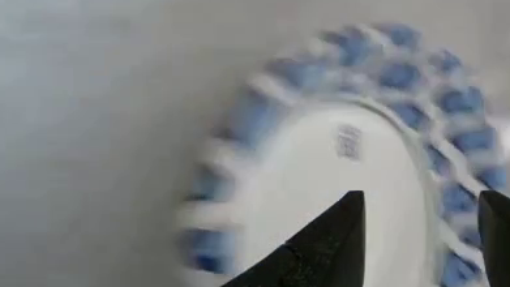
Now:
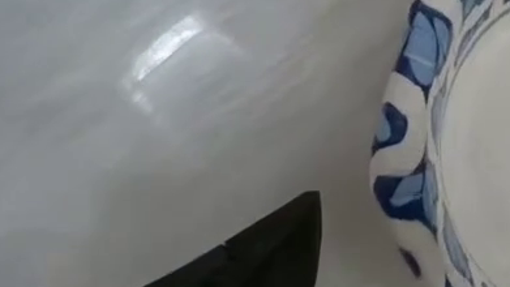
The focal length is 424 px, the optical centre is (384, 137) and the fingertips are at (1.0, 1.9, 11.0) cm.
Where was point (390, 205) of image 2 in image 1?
[192, 256]
